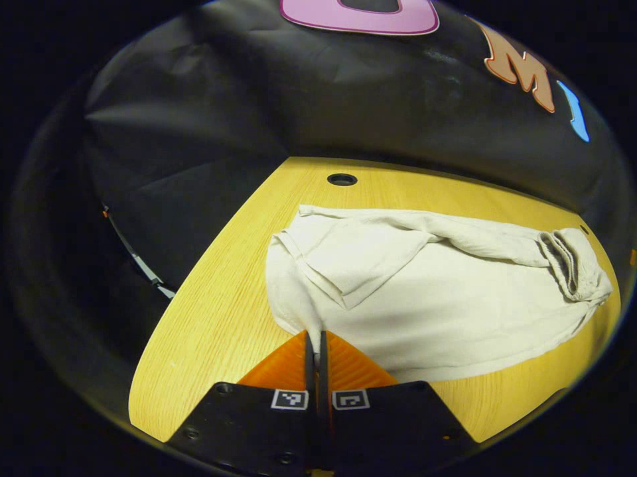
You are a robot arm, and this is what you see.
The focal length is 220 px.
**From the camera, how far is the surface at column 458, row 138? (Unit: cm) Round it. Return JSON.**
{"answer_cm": 33}

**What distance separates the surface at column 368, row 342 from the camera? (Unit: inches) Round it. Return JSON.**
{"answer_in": 5}

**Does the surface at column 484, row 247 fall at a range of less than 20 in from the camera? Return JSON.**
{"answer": true}

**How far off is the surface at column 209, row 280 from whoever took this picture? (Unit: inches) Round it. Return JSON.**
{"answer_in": 8}

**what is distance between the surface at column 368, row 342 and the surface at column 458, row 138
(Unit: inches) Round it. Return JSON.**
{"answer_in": 18}

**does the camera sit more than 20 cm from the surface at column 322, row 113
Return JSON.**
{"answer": true}

